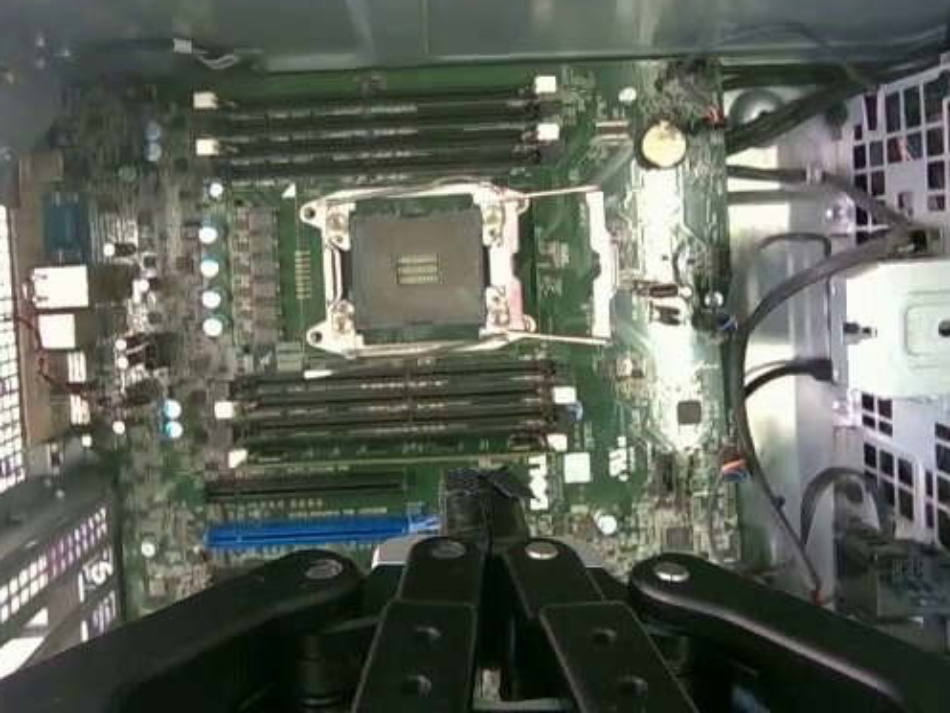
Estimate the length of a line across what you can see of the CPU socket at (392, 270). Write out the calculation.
Physical span ~ 8.4 cm
Opposite edges: (324, 275), (511, 264)
Span in the image = sqrt((511 - 324)**2 + (275 - 264)**2) = 187 px
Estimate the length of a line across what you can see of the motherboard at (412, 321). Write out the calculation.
Physical span ~ 29.9 cm
Opposite edges: (47, 352), (725, 295)
Span in the image = sqrt((725 - 47)**2 + (352 - 295)**2) = 680 px
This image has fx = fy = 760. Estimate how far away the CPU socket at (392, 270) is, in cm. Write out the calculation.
Distance = focal length * physical span / span in the image = 760 * 8.4 / 187 = 34.1 cm
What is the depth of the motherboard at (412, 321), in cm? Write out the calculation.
Distance = focal length * physical span / span in the image = 760 * 29.9 / 680 = 33.4 cm
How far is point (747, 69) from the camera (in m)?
0.36
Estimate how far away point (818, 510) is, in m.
0.35
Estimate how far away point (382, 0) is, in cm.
25.3
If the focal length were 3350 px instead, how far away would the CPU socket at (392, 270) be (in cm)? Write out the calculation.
Distance = focal length * physical span / span in the image = 3350 * 8.4 / 187 = 150.5 cm
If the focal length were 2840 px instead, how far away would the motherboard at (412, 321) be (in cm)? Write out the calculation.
Distance = focal length * physical span / span in the image = 2840 * 29.9 / 680 = 124.9 cm
